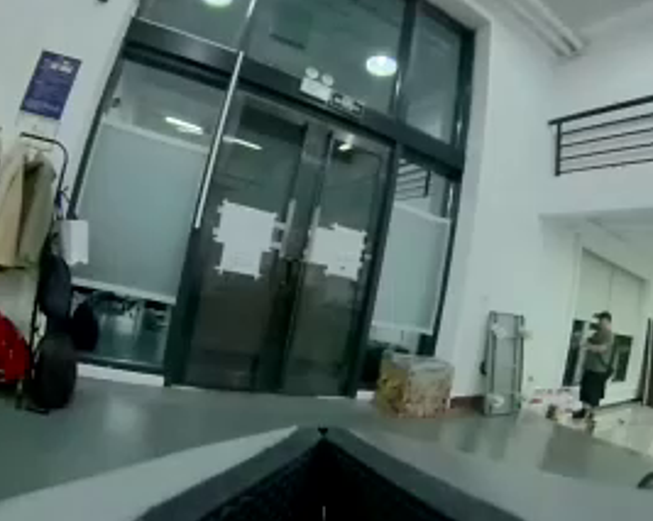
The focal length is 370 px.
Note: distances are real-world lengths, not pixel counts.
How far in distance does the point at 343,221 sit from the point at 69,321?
2388mm

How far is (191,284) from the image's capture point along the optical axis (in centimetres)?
270.2

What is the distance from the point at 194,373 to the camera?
2.74m

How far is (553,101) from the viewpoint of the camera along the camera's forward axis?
4314mm

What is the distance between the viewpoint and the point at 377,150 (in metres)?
3.44

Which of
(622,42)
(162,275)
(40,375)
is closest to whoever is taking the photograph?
(40,375)

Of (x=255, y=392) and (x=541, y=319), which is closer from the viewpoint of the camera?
(x=255, y=392)

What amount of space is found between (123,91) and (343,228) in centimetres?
215.3

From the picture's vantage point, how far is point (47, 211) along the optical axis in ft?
5.62

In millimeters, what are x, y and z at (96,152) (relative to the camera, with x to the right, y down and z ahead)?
(-1687, -783, 2379)

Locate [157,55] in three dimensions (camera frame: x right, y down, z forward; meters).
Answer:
(-1.320, -1.608, 2.499)

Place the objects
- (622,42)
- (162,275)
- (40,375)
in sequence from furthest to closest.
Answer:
(622,42), (162,275), (40,375)

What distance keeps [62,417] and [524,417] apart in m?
4.16

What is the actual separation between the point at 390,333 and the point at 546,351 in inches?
94.30

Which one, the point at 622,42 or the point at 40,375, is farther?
the point at 622,42

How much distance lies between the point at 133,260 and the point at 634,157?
4.94 metres

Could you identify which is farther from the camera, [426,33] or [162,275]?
[426,33]

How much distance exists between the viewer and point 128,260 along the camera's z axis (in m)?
2.53

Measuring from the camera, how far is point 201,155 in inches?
107.82

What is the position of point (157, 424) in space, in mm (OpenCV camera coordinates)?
(-993, 982, 1984)

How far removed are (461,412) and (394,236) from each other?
1.91 metres

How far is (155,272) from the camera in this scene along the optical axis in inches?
103.17

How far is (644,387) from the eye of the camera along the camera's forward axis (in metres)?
6.05
